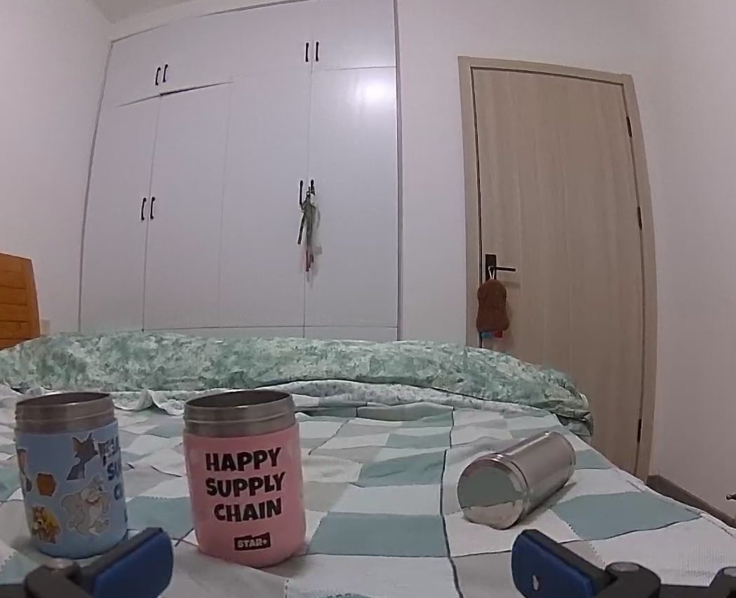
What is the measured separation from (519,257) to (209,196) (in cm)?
155.5

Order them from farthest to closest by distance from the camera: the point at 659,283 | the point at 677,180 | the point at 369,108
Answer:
the point at 369,108
the point at 659,283
the point at 677,180

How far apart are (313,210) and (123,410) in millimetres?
1606

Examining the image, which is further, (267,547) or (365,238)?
(365,238)

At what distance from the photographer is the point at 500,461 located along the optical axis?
1.318 ft

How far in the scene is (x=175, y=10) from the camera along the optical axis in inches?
108.70

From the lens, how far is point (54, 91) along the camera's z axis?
2322mm

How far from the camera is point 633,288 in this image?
231.3 cm

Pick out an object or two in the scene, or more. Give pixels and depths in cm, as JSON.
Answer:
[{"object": "toppled steel cup", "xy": [515, 479], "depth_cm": 39.1}]

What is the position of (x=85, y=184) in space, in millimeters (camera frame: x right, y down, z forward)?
(-1602, -741, 2682)

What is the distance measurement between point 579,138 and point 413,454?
2254 millimetres

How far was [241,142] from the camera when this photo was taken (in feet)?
8.517

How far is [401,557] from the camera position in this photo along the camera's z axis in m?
0.326

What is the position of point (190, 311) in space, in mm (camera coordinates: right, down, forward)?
(-886, 44, 2525)

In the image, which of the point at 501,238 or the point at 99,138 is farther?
the point at 99,138

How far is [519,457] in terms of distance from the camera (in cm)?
41.7

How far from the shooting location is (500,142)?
2455 mm

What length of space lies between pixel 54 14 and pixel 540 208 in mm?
2787
